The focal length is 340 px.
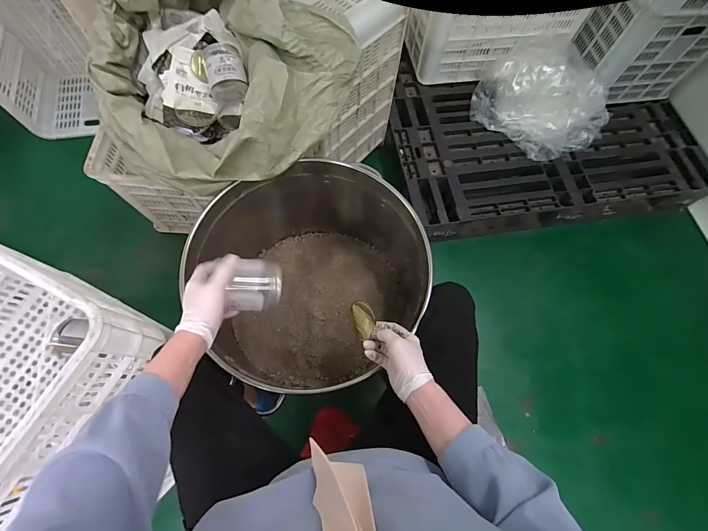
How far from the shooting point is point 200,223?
28.29 inches

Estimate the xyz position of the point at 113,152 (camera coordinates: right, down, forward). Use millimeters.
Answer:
(-681, -319, 953)

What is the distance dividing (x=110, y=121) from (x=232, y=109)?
25.5 cm

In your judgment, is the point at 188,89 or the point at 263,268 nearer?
the point at 263,268

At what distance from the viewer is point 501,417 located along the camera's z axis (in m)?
1.126

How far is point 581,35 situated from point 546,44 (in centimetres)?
14.9

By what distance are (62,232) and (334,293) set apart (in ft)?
4.292

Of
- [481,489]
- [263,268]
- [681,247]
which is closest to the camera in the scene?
[481,489]

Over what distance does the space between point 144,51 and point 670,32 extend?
146.2 cm

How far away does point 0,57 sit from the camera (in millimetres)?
1102

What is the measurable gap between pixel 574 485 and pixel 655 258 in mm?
855

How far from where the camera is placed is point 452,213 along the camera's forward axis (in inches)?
44.91

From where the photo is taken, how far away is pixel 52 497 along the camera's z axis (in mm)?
294

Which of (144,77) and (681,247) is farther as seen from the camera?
(681,247)

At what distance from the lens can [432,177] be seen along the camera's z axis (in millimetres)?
1171

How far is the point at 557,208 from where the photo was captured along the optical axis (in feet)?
3.749

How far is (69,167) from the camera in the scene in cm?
135.7

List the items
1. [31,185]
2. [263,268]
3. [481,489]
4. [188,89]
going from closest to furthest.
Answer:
1. [481,489]
2. [263,268]
3. [188,89]
4. [31,185]

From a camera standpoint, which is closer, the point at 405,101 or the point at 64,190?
the point at 405,101

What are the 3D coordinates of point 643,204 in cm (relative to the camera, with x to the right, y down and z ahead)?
(104.4, -22.1, 121.4)

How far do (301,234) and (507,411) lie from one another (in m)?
0.897

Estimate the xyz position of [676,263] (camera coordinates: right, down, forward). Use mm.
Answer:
(1204, -8, 1255)

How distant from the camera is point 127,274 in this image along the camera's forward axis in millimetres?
1392
